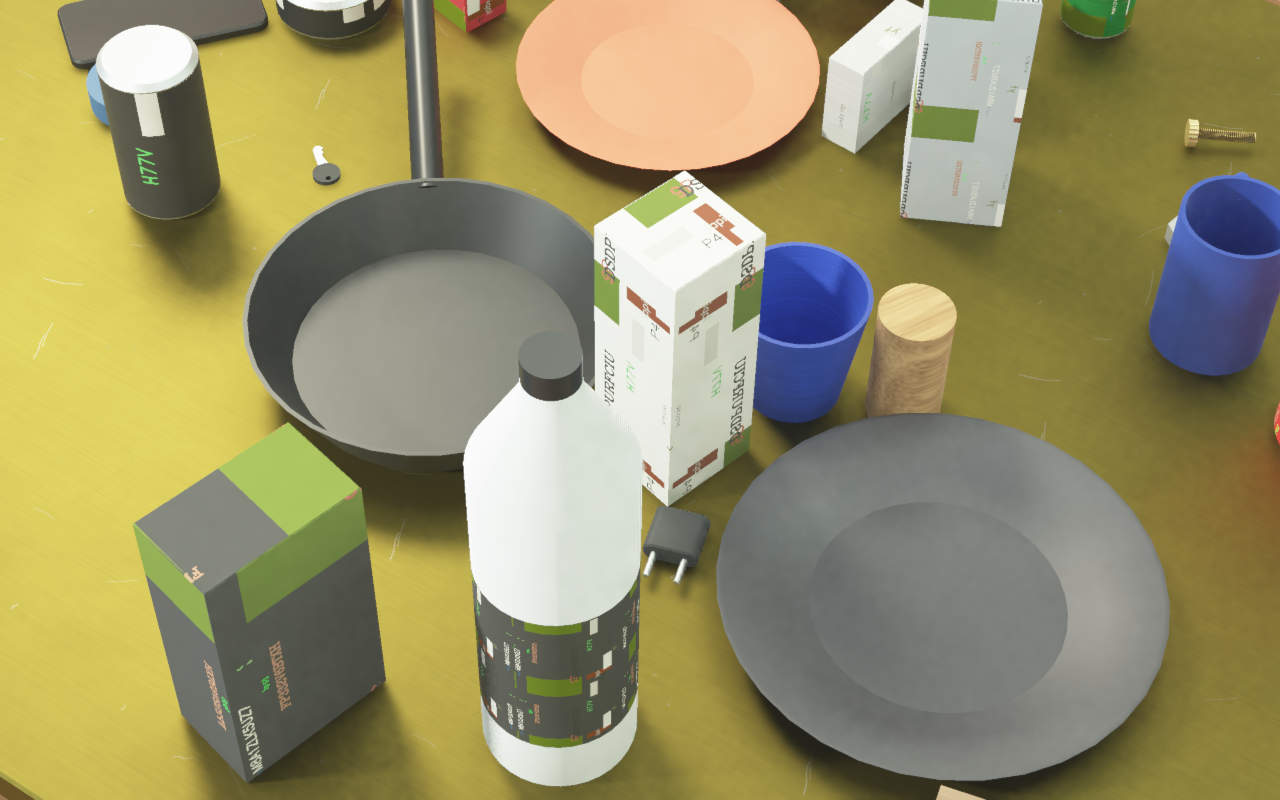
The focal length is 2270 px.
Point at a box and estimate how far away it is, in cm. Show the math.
Pixel: (679, 330)
Opposite edges: (595, 339), (757, 337)
Span in the image = √((757 − 595)² + (339 − 337)²) = 162 px
True span ≈ 9.6 cm
Depth = focal length × true span ÷ span in the image = 2270 × 9.6 ÷ 162 = 134.5 cm
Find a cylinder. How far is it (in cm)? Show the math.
Pixel: (910, 351)
Opposite edges: (903, 412), (921, 284)
Span in the image = √((921 − 903)² + (412 − 284)²) = 129 px
True span ≈ 8.1 cm
Depth = focal length × true span ÷ span in the image = 2270 × 8.1 ÷ 129 = 142.5 cm
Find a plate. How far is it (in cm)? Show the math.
Pixel: (943, 596)
Opposite edges: (717, 596), (1168, 596)
Span in the image = 1168 − 717 = 451 px
True span ≈ 26.4 cm
Depth = focal length × true span ÷ span in the image = 2270 × 26.4 ÷ 451 = 132.9 cm
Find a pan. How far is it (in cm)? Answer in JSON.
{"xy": [416, 297], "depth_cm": 149.6}
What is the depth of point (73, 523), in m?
1.38
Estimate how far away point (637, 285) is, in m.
1.27
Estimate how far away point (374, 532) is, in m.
1.37
